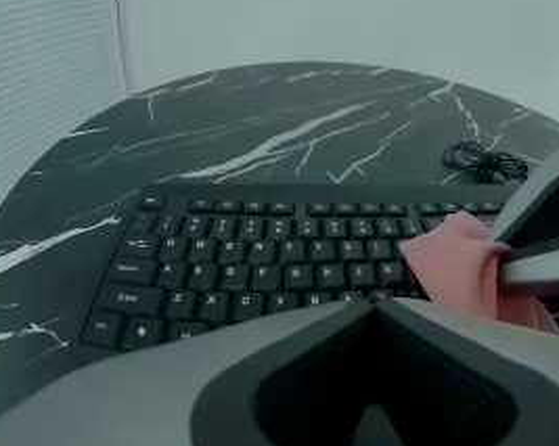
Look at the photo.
<question>Pixel (x=260, y=315) or pixel (x=382, y=243), farther from camera?</question>
<answer>Pixel (x=382, y=243) is deeper.</answer>
<question>In this picture, how far from the camera is pixel (x=273, y=7)? I need it in mm.</question>
<answer>746 mm, roughly.</answer>
<question>For this image, determine the depth of pixel (x=179, y=243). I need it in mm.</question>
<answer>Roughly 216 mm from the viewpoint.</answer>
<question>Tell me: pixel (x=164, y=283) or pixel (x=379, y=210), which is nearer the camera?</question>
<answer>Pixel (x=164, y=283) sits closer.</answer>
<question>Looking at this photo, what's the depth of pixel (x=258, y=310)? I need it in mm.</question>
<answer>Pixel (x=258, y=310) sits about 184 mm away.</answer>
